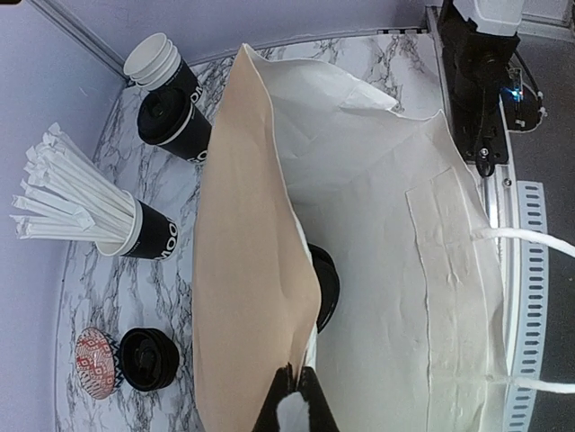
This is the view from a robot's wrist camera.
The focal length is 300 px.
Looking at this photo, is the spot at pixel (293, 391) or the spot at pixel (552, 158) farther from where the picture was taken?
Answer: spot at pixel (552, 158)
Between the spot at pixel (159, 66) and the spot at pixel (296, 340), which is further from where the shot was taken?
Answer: spot at pixel (159, 66)
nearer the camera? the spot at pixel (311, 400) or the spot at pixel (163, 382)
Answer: spot at pixel (311, 400)
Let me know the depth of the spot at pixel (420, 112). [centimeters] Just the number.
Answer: 35.9
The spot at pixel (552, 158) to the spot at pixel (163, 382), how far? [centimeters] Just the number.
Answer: 58.9
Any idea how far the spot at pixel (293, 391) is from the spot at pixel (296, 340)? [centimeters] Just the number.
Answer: 1.9
